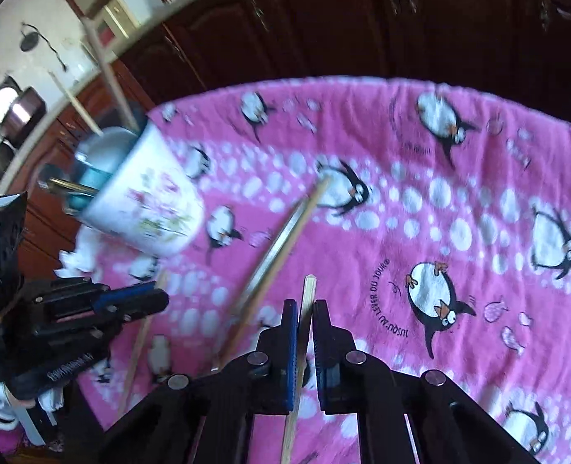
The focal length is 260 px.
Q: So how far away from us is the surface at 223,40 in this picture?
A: 70.2 cm
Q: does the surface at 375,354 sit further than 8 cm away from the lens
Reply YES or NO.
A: YES
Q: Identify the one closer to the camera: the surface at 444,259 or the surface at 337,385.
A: the surface at 337,385
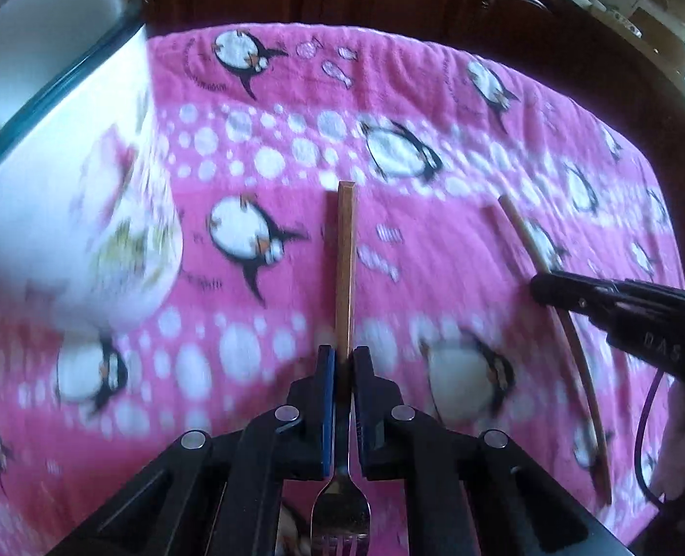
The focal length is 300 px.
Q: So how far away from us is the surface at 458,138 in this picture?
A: 19.7 cm
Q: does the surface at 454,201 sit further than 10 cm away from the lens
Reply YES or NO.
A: YES
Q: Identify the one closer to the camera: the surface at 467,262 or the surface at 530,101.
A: the surface at 467,262
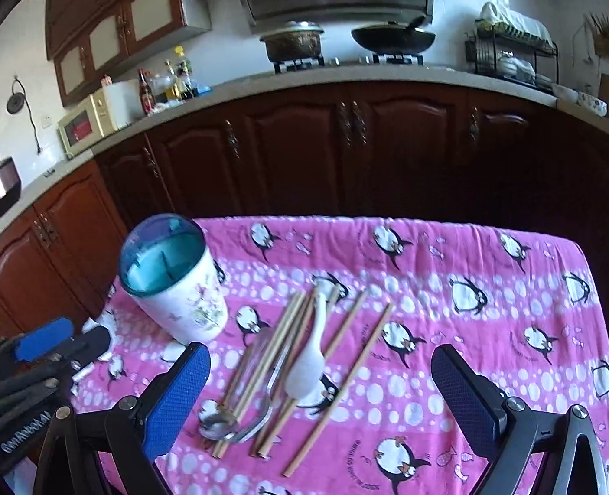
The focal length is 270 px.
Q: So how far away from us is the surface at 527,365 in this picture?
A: 20.3 cm
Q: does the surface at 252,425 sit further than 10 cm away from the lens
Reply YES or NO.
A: YES
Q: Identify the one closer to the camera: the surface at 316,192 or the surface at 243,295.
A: the surface at 243,295
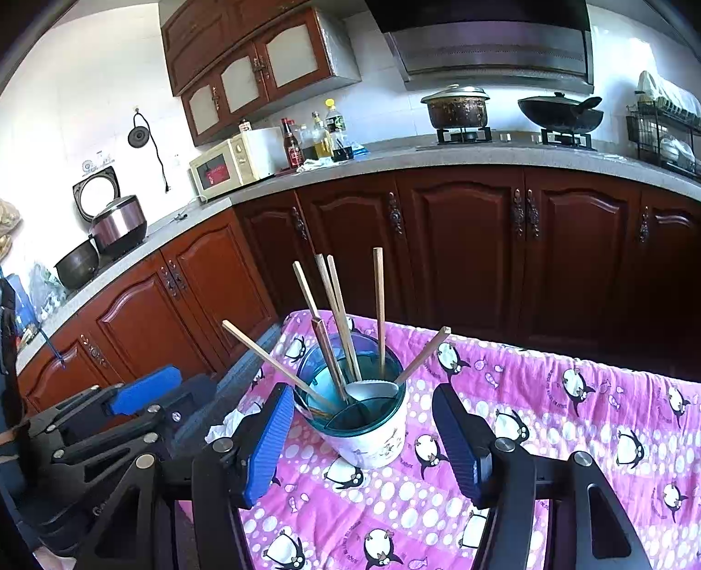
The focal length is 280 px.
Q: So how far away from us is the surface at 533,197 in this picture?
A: 66.7 cm
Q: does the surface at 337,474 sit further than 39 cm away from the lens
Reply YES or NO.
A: NO
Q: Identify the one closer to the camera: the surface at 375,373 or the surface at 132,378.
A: the surface at 375,373
